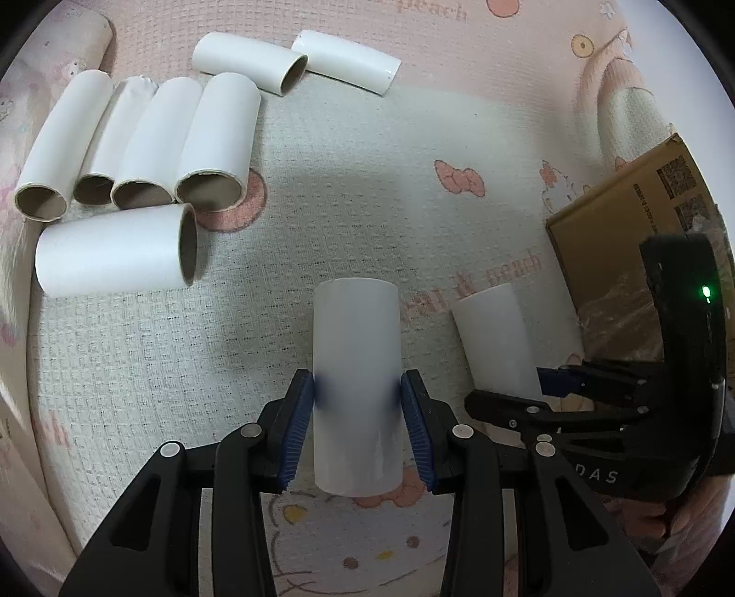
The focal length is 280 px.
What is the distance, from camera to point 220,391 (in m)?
0.138

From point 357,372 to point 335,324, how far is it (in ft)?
0.071

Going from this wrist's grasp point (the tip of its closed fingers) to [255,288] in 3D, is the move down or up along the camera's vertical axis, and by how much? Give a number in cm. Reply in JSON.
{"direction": "up", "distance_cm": 4.7}

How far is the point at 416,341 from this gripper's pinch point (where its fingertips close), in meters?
0.066

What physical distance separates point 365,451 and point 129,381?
144 mm

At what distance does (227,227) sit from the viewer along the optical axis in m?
0.156

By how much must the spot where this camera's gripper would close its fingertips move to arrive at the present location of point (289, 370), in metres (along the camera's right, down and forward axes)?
(-0.041, 0.000, 0.021)

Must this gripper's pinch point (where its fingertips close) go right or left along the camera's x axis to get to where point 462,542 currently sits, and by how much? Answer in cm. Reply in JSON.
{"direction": "right", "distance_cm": 2.1}

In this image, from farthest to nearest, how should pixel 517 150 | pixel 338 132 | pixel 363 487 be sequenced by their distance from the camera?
pixel 517 150 > pixel 338 132 > pixel 363 487

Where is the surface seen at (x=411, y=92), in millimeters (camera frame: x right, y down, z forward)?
(50, -226, 227)

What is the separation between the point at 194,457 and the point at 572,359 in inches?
12.48

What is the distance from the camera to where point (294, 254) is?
166 mm

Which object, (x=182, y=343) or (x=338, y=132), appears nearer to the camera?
(x=182, y=343)

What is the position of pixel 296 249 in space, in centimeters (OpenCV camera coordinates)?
(-4.1, -3.7, 16.7)

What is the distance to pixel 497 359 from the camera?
16.0cm

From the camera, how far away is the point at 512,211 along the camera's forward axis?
24.3cm

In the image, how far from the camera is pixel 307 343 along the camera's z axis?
15.8 cm

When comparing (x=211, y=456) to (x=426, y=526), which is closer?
(x=211, y=456)

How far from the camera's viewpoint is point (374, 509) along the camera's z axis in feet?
0.509

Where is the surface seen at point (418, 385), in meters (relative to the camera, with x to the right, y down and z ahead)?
(0.021, 0.030, 0.105)

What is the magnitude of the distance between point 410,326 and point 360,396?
8.5 cm

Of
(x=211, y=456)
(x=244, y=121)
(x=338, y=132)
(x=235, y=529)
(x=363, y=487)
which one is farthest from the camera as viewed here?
(x=338, y=132)

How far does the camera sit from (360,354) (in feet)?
0.372

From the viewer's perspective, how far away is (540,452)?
64 mm

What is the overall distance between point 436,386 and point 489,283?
0.308 feet

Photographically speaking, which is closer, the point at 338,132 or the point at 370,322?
the point at 370,322
